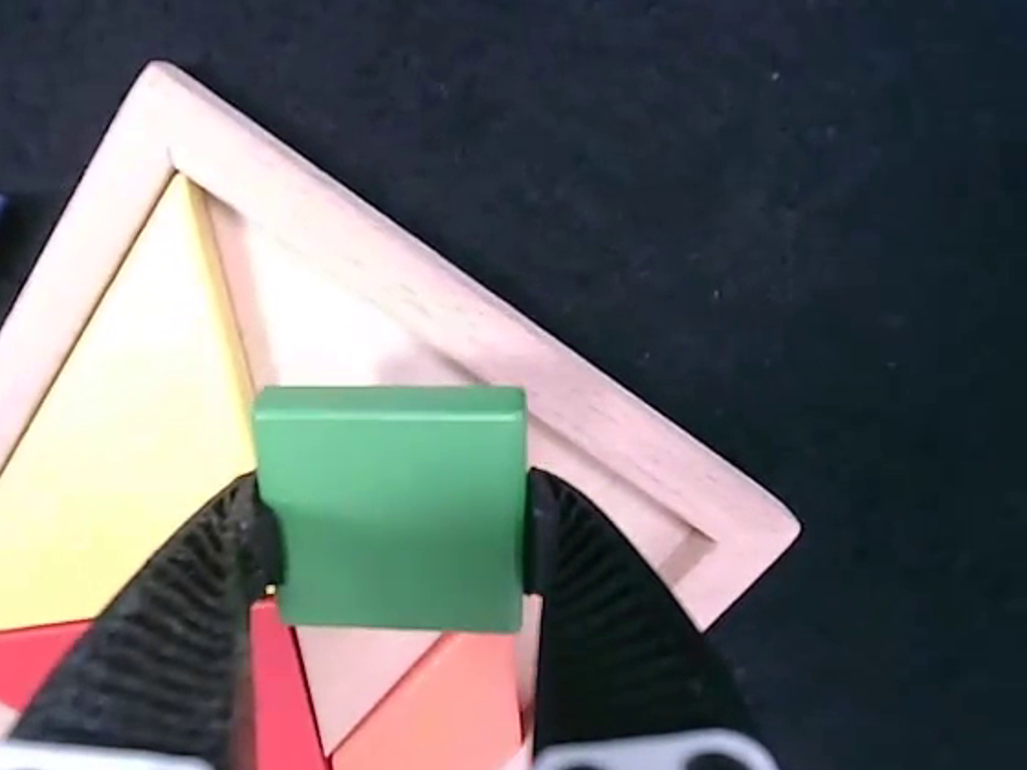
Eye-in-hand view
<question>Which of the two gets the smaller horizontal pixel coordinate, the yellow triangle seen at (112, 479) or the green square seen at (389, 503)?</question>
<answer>the yellow triangle</answer>
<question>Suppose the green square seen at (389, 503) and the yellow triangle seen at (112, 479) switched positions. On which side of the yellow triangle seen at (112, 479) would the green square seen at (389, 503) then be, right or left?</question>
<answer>left</answer>
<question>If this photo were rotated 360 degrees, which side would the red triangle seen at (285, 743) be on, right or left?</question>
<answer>left</answer>
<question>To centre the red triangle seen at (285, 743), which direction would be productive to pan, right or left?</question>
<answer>left</answer>
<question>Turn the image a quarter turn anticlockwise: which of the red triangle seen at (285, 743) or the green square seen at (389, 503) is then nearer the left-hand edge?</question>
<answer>the green square</answer>
